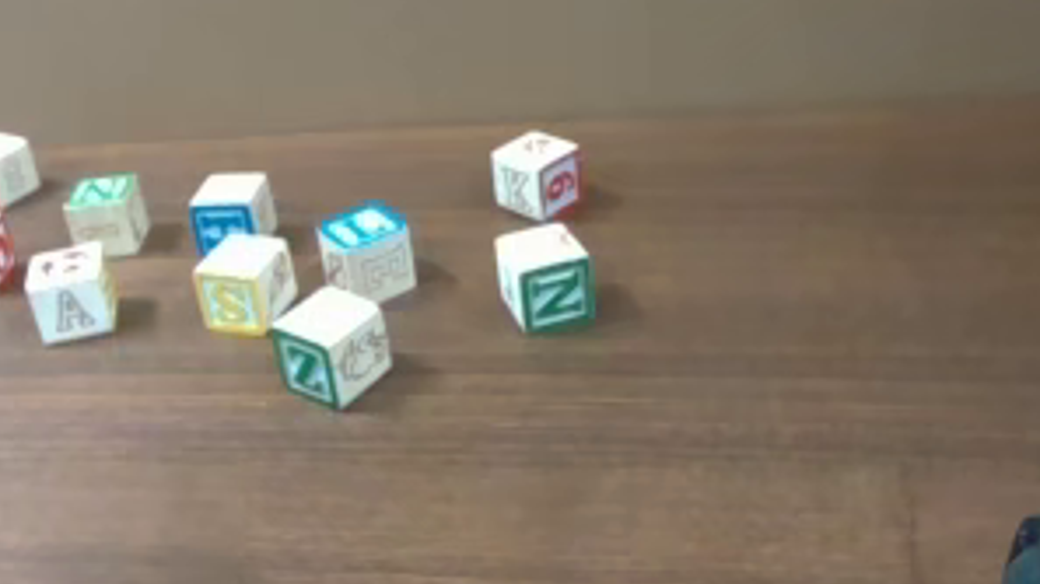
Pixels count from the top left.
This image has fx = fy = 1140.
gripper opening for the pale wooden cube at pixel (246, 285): 4.1 cm
